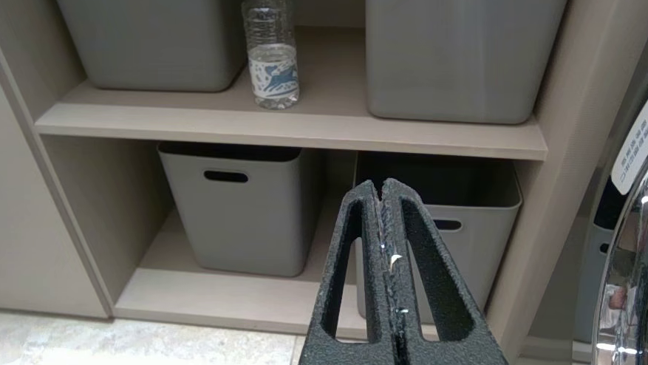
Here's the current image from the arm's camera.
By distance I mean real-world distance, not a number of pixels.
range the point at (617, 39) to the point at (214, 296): 79.7 cm
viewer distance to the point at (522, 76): 60.9 cm
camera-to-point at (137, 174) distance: 98.4 cm
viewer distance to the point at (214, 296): 94.2 cm
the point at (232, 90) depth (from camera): 76.2 cm
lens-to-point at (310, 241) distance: 99.7 cm
